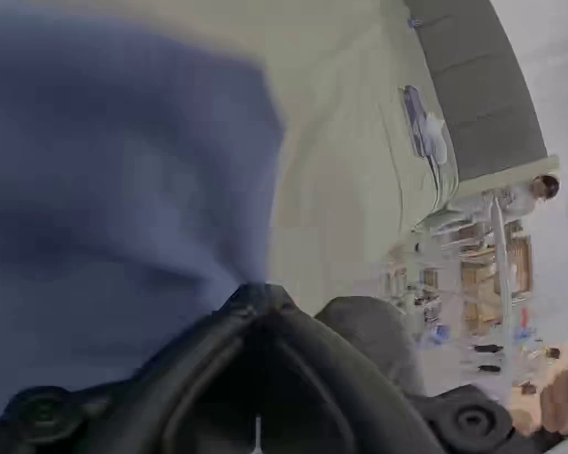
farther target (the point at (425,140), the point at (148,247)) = point at (425,140)
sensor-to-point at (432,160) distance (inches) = 26.2
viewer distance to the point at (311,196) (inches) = 9.7
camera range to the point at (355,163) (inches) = 12.6
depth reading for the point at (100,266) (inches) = 5.0
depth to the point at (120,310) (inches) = 5.2
